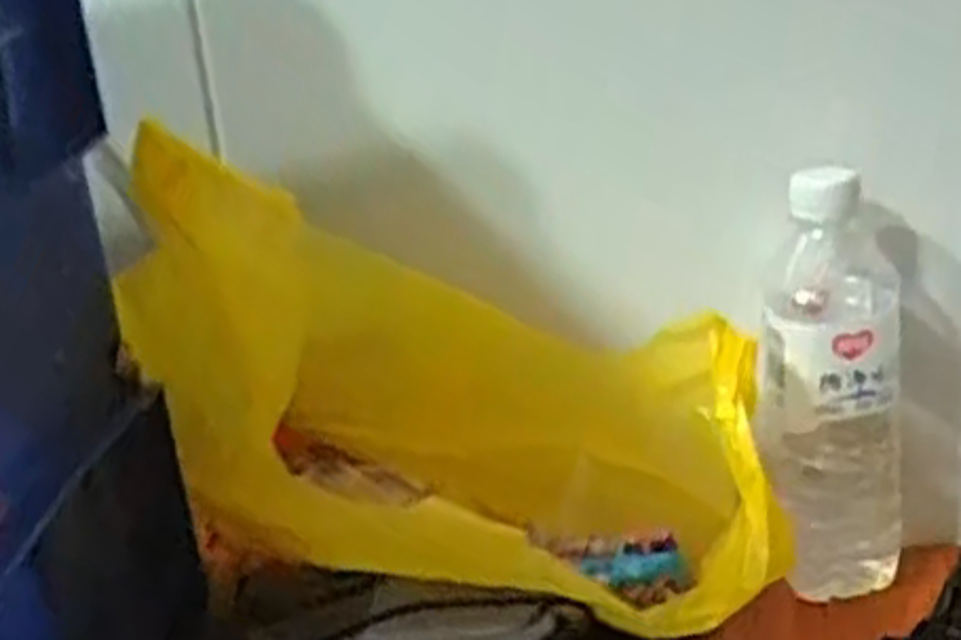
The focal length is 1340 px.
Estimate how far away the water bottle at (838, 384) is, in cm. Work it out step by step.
Opposite edges: (822, 167), (827, 602)
Real span: about 21.4 cm
Apparent span = sqrt((827 - 822)^2 + (602 - 167)^2) = 435 px
Depth = focal length * real span / apparent span = 1340 * 21.4 / 435 = 65.9 cm
